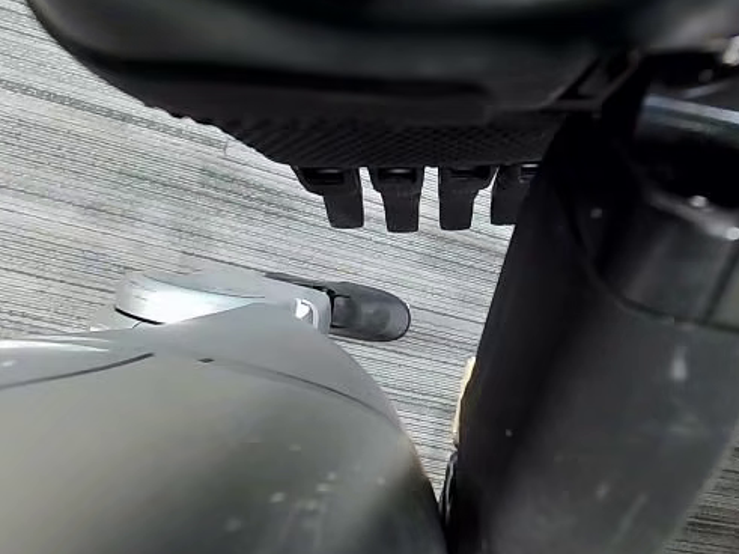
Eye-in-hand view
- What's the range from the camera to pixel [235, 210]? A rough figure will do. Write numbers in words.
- fifty-seven centimetres
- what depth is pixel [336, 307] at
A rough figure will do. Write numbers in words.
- fifty-two centimetres
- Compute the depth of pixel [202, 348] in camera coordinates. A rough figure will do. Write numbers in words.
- thirteen centimetres
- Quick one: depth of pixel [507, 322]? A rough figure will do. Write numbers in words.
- five centimetres
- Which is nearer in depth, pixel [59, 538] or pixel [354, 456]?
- pixel [59, 538]
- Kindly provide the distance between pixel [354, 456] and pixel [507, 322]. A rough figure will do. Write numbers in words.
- five centimetres
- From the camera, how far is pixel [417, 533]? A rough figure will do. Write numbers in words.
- seven centimetres
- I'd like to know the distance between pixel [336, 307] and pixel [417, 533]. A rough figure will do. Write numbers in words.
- forty-five centimetres
